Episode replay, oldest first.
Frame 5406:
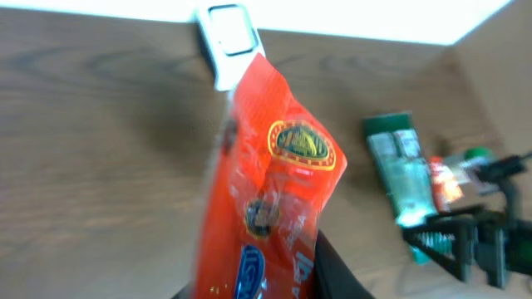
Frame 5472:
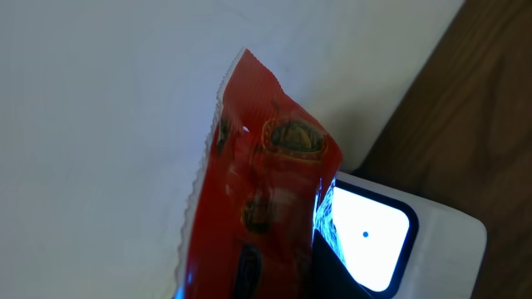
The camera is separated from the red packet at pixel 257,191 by 0.078 meters.
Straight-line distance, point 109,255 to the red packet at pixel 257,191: 0.210 meters.
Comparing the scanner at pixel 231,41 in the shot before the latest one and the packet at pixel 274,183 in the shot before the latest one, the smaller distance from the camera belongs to the packet.
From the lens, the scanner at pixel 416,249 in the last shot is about 0.182 meters away.
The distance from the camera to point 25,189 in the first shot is 0.328 meters.
